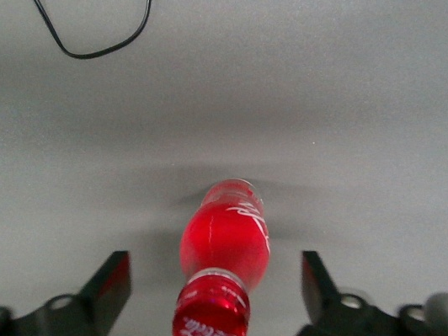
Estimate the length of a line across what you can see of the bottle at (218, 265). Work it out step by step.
Real size ≈ 4.2 cm
Endpoints: (180, 261), (265, 270)
Size in the image = √((265 - 180)² + (270 - 261)²) = 85 px
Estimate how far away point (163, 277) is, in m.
0.27
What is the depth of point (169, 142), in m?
0.27
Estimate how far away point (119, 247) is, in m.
0.27
